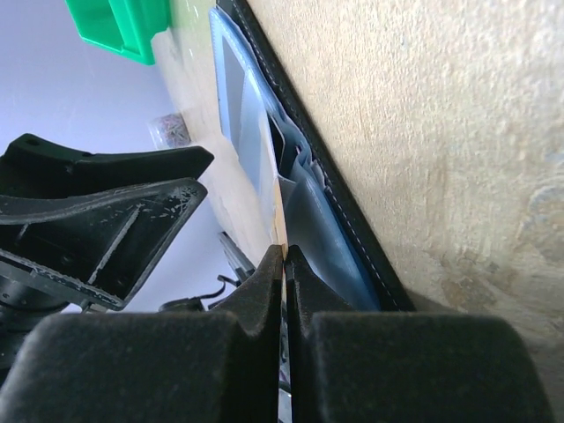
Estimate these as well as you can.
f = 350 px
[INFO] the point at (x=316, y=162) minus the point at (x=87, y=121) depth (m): -0.521
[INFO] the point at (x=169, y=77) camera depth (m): 0.520
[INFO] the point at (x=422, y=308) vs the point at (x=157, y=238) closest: point at (x=422, y=308)
